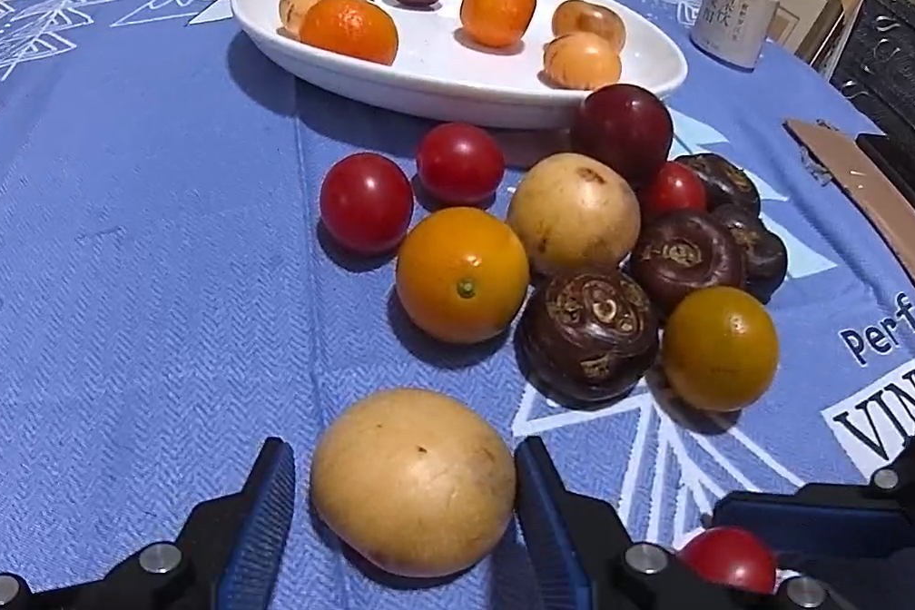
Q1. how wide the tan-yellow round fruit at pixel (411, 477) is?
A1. about 4.3 centimetres

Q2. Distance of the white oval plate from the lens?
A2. about 19.4 centimetres

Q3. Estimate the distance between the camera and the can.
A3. about 34.2 centimetres

